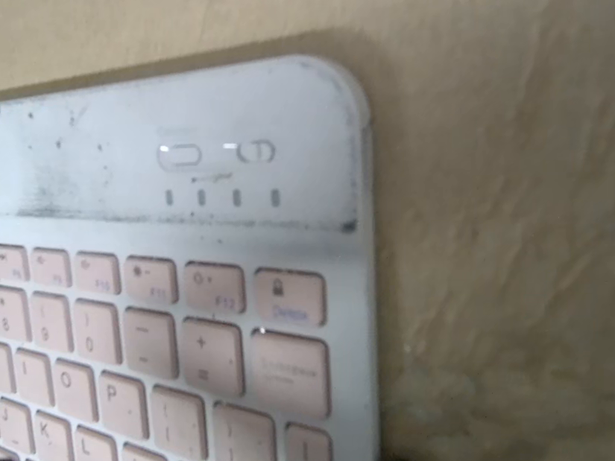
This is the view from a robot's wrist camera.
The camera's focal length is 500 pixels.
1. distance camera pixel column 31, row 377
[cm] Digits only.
13.7
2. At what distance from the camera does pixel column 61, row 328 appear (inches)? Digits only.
5.0
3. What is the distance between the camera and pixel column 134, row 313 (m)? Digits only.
0.118
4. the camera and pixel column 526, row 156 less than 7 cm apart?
no
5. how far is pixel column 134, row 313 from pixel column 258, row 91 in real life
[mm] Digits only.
59
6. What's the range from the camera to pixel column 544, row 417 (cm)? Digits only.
9.3
